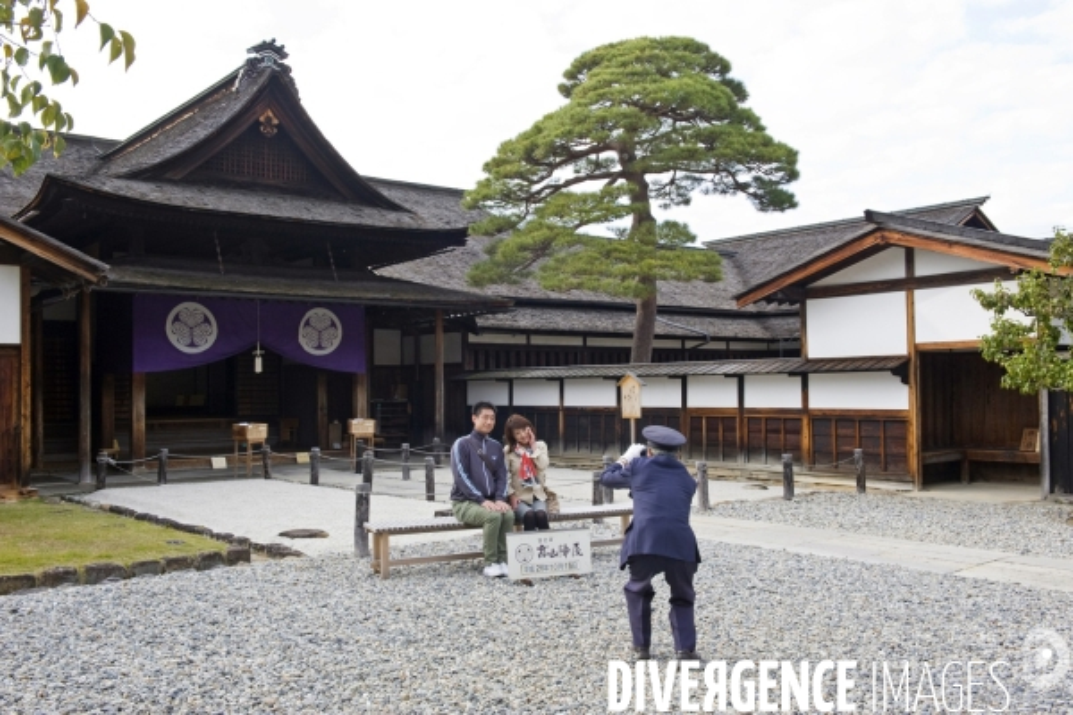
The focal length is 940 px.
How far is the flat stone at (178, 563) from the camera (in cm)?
918.8
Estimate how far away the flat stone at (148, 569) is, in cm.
898.4
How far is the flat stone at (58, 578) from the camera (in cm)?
850.8
